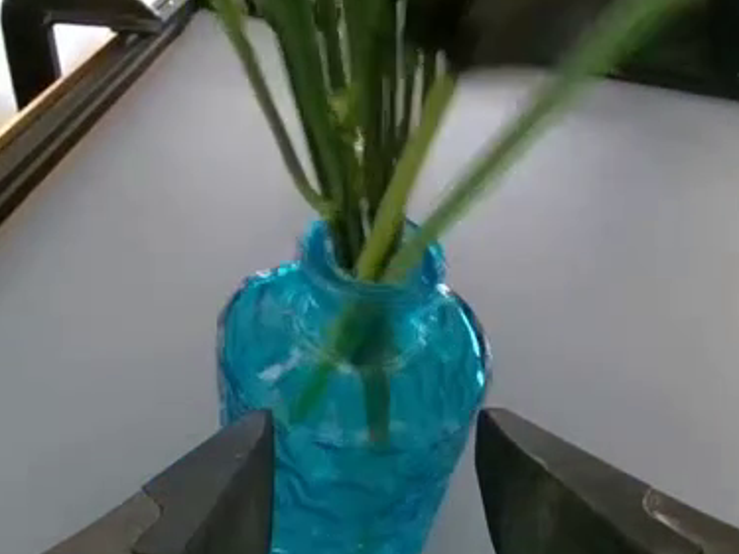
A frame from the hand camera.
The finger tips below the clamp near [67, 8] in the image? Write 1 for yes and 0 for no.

1

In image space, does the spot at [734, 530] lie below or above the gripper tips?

below

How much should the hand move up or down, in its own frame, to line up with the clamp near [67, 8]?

11.0cm up

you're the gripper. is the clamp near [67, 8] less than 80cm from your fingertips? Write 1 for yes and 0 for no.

1

